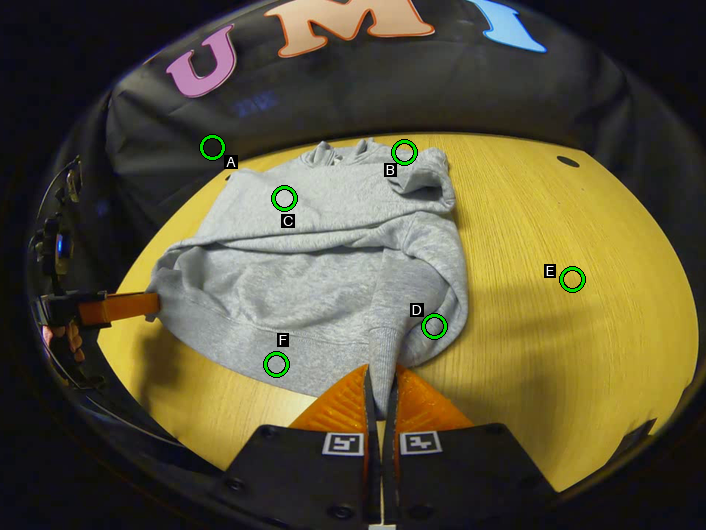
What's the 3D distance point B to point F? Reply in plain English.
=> The straight-line distance between point B and point F is 38.1 cm.
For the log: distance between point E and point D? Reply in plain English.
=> distance from point E to point D is roughly 15.3 cm
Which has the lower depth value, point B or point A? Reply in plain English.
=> In the comparison between point B and point A, the closer to the camera is point B.
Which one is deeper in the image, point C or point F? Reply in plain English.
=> Of point F and point C, the camera is farther from point C.
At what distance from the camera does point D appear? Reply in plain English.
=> Point D lies at roughly 14.7 cm from the camera.
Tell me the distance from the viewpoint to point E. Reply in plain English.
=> By my estimate, point E is 14.9 cm from the camera.
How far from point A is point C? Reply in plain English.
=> Point A lies at a distance from point C of about 58.1 cm.
